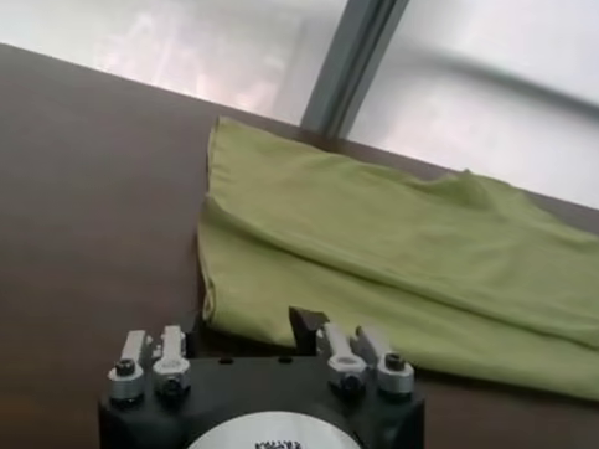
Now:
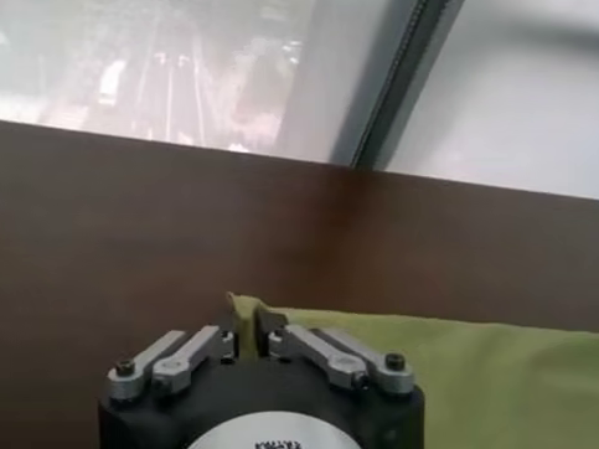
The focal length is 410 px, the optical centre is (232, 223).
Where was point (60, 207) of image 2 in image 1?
[119, 102]
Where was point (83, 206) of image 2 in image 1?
[133, 104]
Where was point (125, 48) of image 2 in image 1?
[159, 32]
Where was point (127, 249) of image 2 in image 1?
[158, 125]
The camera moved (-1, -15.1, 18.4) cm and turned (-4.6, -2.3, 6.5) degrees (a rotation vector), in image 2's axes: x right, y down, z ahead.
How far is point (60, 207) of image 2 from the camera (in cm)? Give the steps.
In image 1: (119, 102)
Lens distortion: small
Without the rotation = (119, 102) rotated by (4.6, 2.3, -6.5) degrees = (119, 80)
Shift in y = 80 - 207 = -127 px
Pixels from centre = 80 - 223 = -143 px
Depth = (focal length * move down - pixels from centre * move ahead) / shift = (410 * (-15.1) - (-143) * 18.4) / (-127) = (-6191 - (-2631.2)) / (-127) = -3559.8 / (-127) = 28.0 cm
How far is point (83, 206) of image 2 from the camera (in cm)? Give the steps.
In image 1: (133, 104)
Lens distortion: small
Without the rotation = (133, 104) rotated by (4.6, 2.3, -6.5) degrees = (133, 80)
Shift in y = 80 - 206 = -126 px
Pixels from centre = 80 - 223 = -143 px
Depth = (focal length * move down - pixels from centre * move ahead) / shift = (410 * (-15.1) - (-143) * 18.4) / (-126) = (-6191 - (-2631.2)) / (-126) = -3559.8 / (-126) = 28.3 cm
